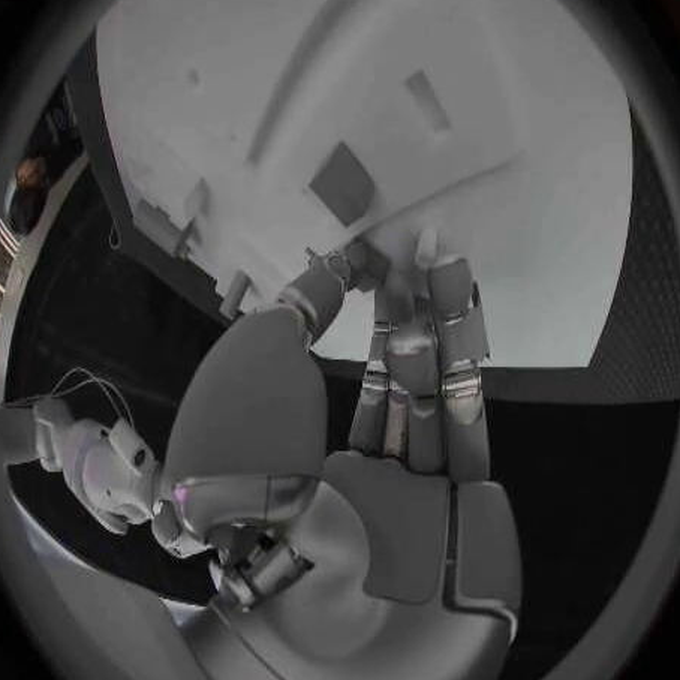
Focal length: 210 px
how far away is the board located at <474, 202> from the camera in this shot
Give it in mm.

67 mm

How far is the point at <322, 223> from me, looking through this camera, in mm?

104 mm

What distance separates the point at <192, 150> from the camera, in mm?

87 mm

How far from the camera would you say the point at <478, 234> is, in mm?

76 mm

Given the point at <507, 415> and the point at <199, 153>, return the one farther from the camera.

The point at <507, 415>

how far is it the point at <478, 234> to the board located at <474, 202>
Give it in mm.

15 mm

